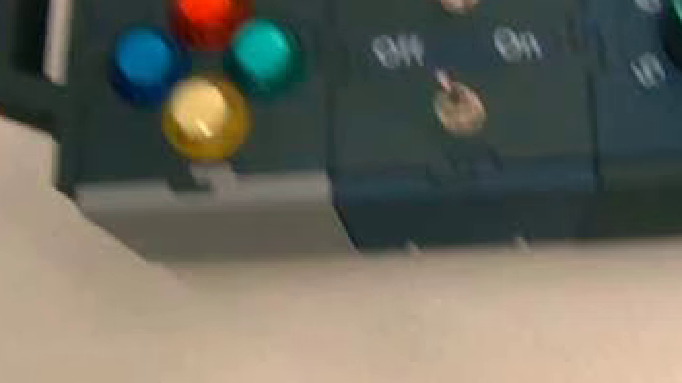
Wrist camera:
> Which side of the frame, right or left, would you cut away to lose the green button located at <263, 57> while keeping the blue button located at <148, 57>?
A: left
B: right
B
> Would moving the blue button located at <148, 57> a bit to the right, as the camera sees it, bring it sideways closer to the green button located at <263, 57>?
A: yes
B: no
A
